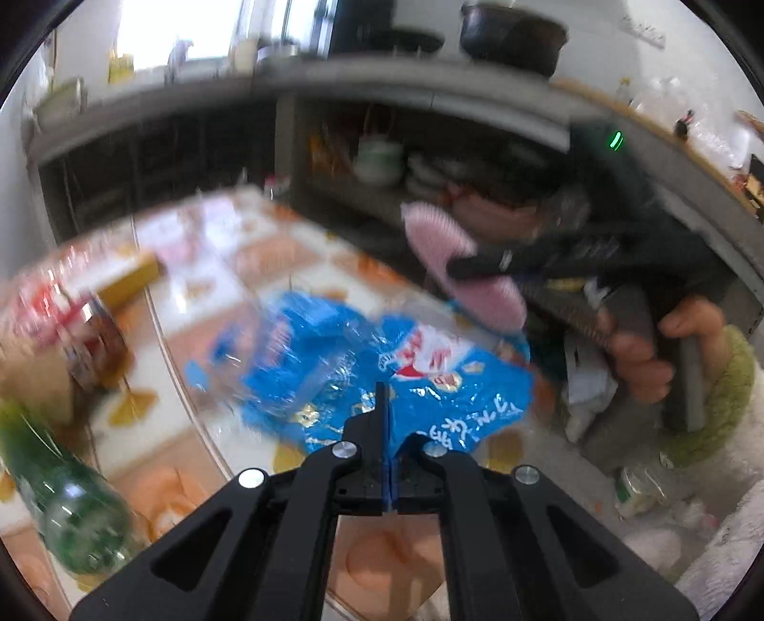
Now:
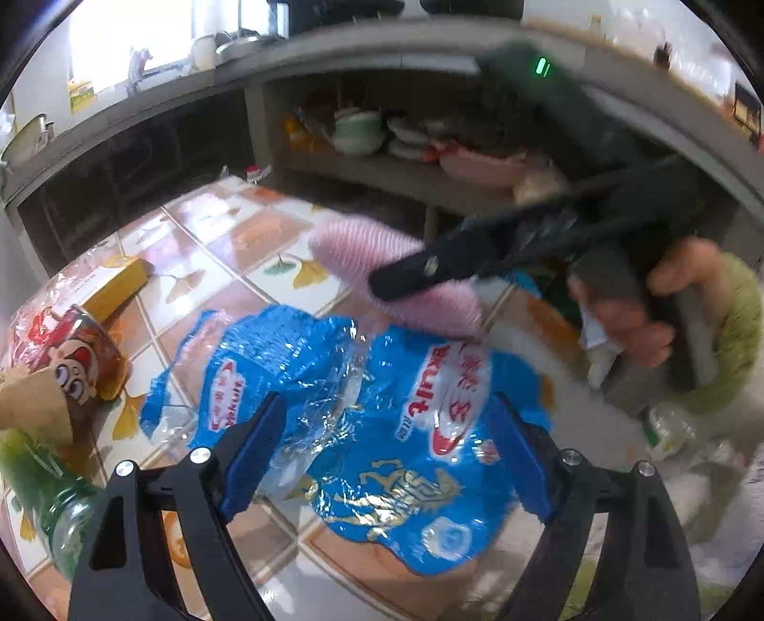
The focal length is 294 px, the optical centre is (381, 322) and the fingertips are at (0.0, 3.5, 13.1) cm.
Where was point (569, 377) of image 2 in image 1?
[547, 428]
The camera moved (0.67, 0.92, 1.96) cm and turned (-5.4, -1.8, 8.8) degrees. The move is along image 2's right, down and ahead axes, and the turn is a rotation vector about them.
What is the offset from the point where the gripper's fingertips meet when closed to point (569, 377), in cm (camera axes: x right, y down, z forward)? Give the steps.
Match in image 1: (547, 428)
Lens distortion: too large to triangulate
Depth ≈ 17.9 cm
Right of the camera ≈ 13.7 cm
Down from the camera ≈ 4.0 cm
From the fingertips = (right, down, depth) - fingertips = (13.7, 4.0, 17.9) - (0.0, 3.5, 13.1) = (13.7, 0.5, 4.8) cm
Between the fingers? no
